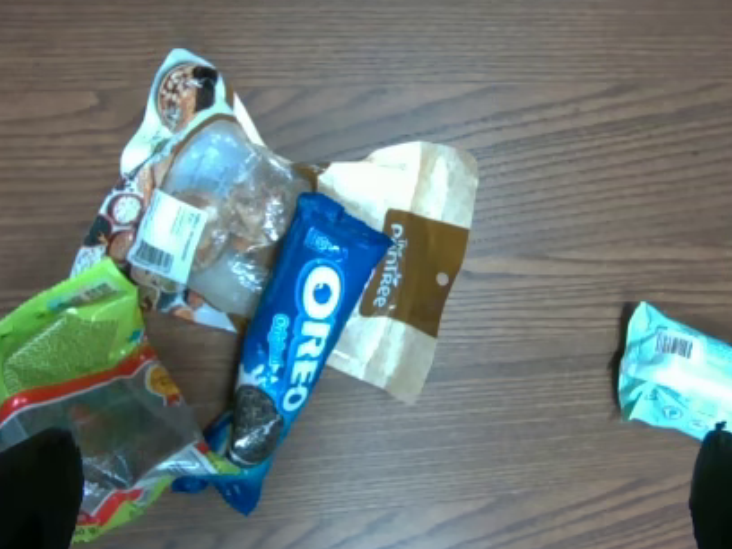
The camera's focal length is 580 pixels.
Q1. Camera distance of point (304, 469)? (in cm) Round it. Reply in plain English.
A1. The depth of point (304, 469) is 38 centimeters.

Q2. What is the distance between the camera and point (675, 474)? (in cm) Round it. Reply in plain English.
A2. The camera sees point (675, 474) at a depth of 9 centimeters.

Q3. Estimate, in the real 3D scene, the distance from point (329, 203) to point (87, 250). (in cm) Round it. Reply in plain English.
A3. A string stretched from point (329, 203) to point (87, 250) would measure 15 centimeters.

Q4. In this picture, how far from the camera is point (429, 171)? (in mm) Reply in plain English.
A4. Point (429, 171) is at a depth of 339 millimeters.

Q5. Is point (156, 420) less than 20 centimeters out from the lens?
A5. No.

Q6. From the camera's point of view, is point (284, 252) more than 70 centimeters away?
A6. No.

